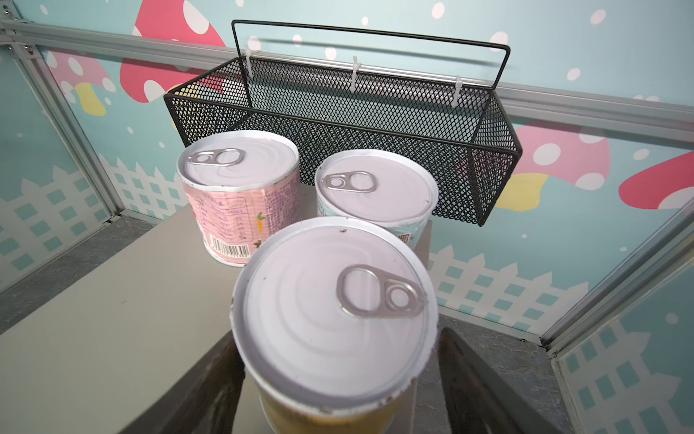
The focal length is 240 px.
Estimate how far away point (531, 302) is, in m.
0.504
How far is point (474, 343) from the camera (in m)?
0.502
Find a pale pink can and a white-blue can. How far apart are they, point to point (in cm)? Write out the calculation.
Pale pink can: pixel (237, 167), depth ≈ 15.3 cm
White-blue can: pixel (372, 186), depth ≈ 14.7 cm
Gap in the image plane ≈ 8.5 cm
Depth gap = 15.3 − 14.7 = 0.6 cm
Straight-line distance = √(gap in the image plane² + depth gap²) = √(8.5² + 0.6²) = 8.5 cm
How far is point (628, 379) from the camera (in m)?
0.389
